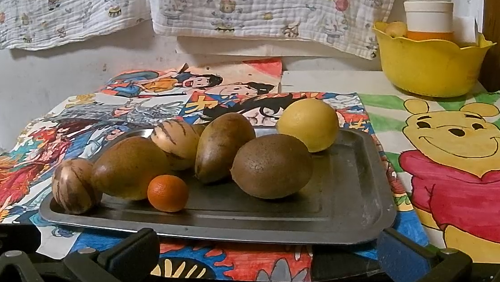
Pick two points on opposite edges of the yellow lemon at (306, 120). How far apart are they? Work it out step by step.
True size ≈ 5.9 cm
Endpoints: (286, 108), (336, 138)
Size in pixels = √((336 − 286)² + (138 − 108)²) = 58 px
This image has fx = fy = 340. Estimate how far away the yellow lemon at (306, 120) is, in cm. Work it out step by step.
Distance = focal length × true size / size in pixels = 340 × 5.9 / 58 = 34.6 cm
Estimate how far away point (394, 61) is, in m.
0.480
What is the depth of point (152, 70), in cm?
68.4
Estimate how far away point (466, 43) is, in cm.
47.0
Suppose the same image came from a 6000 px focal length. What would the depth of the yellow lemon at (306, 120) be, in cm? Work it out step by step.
Distance = focal length × true size / size in pixels = 6000 × 5.9 / 58 = 610.3 cm
